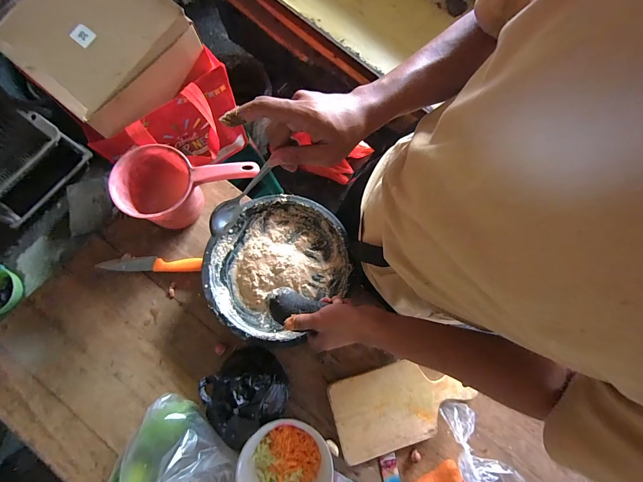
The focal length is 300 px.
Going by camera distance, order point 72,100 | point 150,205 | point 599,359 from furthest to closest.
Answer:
1. point 150,205
2. point 72,100
3. point 599,359

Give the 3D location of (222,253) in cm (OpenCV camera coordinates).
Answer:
(-19.7, 2.5, 58.8)

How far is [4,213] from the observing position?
1.249 m

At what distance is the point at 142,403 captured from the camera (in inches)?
21.64

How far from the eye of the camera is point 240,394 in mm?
480

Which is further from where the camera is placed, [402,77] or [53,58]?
[53,58]

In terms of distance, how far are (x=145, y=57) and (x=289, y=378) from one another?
24.67 inches

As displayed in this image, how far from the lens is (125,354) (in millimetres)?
566

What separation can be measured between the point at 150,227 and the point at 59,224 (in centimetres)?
124.9

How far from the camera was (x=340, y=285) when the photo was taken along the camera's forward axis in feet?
1.912

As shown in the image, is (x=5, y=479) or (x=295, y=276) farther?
(x=5, y=479)

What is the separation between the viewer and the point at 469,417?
538mm

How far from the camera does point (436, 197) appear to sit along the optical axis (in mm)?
281

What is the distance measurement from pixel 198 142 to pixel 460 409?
79.3 centimetres

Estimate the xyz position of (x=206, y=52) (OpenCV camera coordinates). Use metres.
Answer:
(-0.230, -0.375, 0.592)

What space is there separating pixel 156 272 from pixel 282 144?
16.97 inches

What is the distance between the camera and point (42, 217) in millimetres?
1398

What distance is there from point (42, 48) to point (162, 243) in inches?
15.06

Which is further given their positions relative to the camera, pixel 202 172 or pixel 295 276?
pixel 295 276

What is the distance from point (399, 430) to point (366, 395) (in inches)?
3.41

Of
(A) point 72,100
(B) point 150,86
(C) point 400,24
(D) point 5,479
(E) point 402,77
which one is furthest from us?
(D) point 5,479

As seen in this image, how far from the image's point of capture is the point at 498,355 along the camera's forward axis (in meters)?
0.345

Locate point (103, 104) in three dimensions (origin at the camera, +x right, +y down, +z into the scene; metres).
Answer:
(-0.364, -0.227, 0.495)
